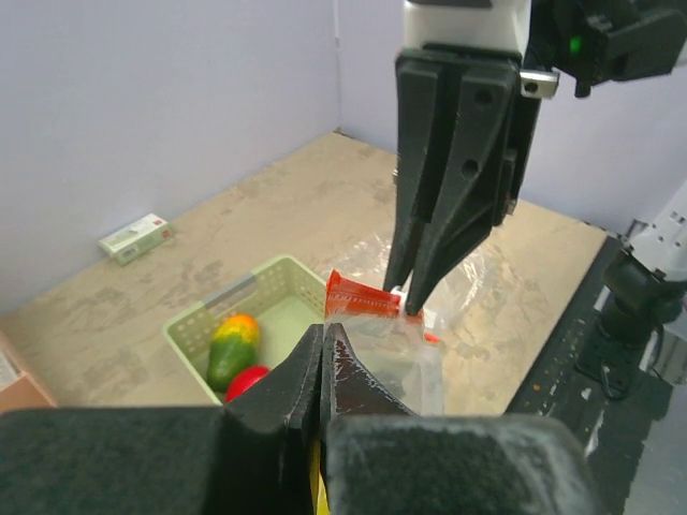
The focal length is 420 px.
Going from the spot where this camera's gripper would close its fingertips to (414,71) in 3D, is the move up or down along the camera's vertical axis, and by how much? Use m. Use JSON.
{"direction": "up", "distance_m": 0.114}

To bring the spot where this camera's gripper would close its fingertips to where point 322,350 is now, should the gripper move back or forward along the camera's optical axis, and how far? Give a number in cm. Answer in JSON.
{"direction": "back", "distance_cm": 3.4}

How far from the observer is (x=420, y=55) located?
0.656 feet

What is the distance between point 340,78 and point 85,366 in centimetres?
85.2

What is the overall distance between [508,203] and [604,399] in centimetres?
42.2

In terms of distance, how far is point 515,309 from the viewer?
25.59 inches

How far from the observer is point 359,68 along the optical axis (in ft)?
3.299

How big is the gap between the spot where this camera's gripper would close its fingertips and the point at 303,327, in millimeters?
495

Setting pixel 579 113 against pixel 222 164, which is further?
pixel 222 164

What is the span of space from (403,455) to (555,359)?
2.080 feet

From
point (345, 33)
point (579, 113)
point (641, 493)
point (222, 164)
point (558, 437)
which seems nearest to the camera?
point (558, 437)

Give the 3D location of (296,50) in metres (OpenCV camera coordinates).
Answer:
(-0.116, -0.469, 0.926)

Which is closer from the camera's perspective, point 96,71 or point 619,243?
point 96,71

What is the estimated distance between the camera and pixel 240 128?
35.16 inches

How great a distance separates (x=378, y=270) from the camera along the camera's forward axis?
72.1 centimetres

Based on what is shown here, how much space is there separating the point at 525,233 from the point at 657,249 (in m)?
0.306

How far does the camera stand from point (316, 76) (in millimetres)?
1000

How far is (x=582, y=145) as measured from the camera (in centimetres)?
76.5

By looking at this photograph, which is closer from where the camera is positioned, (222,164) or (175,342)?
(175,342)

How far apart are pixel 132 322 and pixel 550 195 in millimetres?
817

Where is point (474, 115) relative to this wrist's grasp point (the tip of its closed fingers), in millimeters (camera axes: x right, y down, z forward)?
(66, -92, 42)

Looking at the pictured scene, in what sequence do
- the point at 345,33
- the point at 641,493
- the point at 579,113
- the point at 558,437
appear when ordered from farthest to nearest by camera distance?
the point at 345,33, the point at 579,113, the point at 641,493, the point at 558,437

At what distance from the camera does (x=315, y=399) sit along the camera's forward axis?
8.3cm

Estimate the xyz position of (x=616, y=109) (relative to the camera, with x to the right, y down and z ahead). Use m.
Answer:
(0.453, -0.256, 0.699)

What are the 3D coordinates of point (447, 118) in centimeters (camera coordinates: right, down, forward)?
(4.9, -7.1, 20.8)

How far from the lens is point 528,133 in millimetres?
223

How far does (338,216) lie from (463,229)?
61.4 cm
